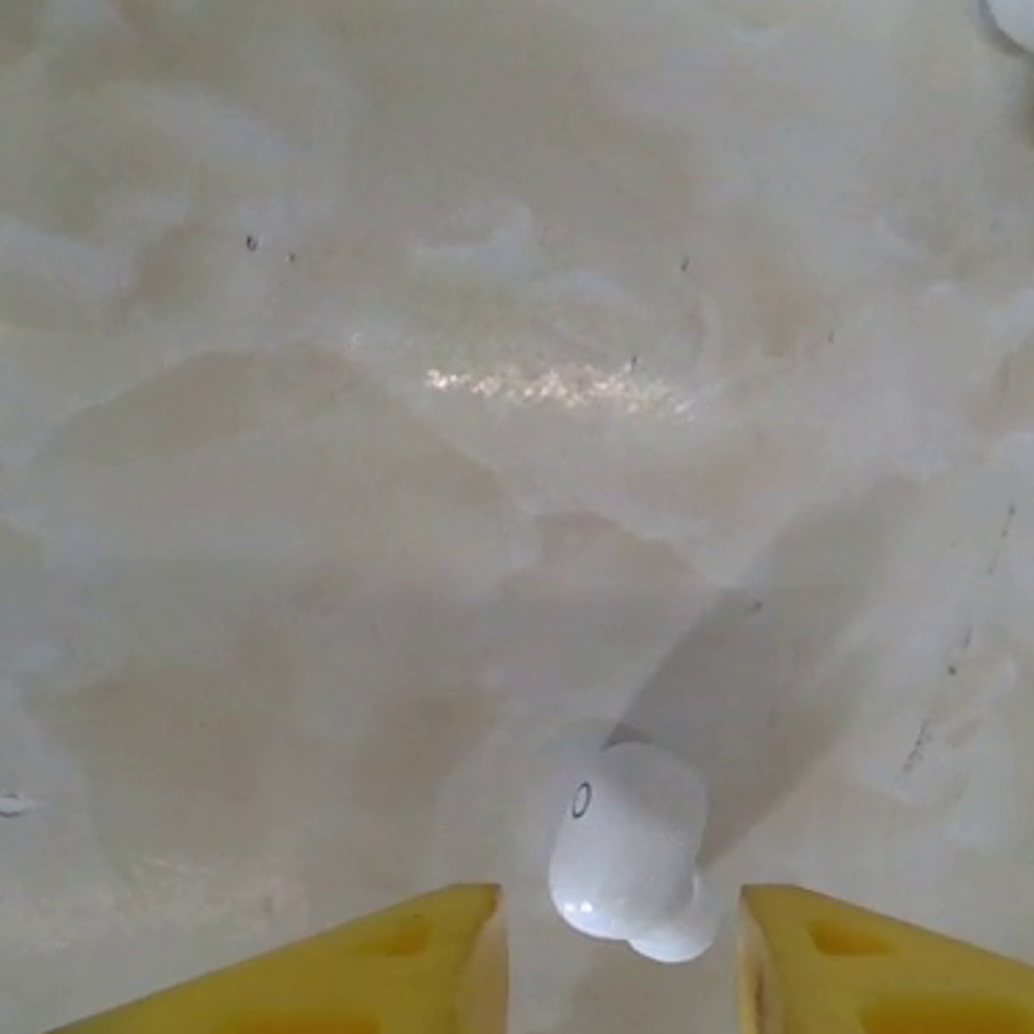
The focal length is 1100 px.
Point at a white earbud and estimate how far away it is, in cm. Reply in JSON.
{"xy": [626, 882], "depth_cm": 11.6}
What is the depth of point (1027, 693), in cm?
14.8
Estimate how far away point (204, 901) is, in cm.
11.2
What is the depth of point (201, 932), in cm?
11.3
